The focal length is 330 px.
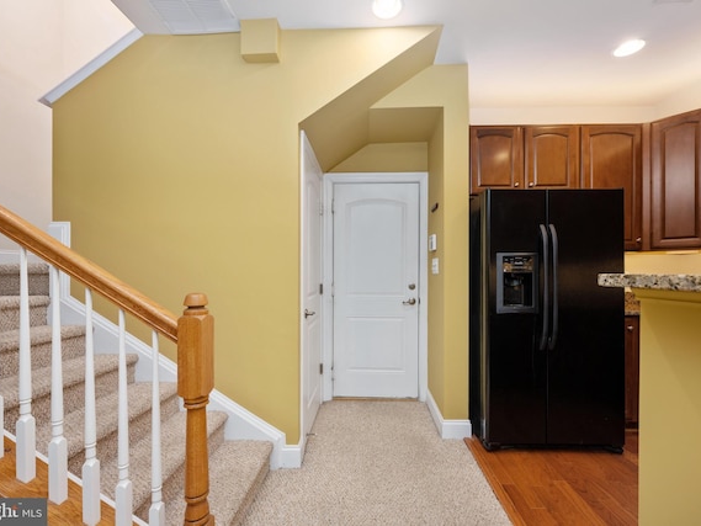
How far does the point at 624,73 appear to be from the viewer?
2.45 metres

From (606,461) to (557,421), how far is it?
342 millimetres

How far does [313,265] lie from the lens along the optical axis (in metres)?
2.61

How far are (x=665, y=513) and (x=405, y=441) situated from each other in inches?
64.9

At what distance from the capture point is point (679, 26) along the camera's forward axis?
1.98m

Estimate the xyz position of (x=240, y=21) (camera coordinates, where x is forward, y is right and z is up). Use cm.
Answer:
(200, -65, 143)

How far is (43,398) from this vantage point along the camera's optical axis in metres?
1.45

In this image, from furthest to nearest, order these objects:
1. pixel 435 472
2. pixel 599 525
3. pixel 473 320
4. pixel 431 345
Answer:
pixel 431 345, pixel 473 320, pixel 435 472, pixel 599 525

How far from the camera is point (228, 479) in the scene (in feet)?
5.49

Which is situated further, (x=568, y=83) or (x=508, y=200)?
(x=568, y=83)

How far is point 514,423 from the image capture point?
2174 mm

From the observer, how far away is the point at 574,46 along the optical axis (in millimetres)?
2147

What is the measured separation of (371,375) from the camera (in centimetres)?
314

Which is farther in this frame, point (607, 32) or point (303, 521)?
point (607, 32)

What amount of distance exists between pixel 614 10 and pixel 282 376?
2832mm

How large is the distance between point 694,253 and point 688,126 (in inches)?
39.9

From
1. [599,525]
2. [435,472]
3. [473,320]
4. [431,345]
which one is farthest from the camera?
[431,345]

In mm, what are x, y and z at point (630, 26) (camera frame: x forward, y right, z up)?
(1969, 1670, 1409)

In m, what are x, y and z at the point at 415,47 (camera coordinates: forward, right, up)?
(2.05, 0.40, 1.32)

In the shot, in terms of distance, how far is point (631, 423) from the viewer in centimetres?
245

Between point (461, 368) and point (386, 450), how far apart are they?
2.47 feet

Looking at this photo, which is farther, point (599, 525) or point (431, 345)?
point (431, 345)

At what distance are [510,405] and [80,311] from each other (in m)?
2.80
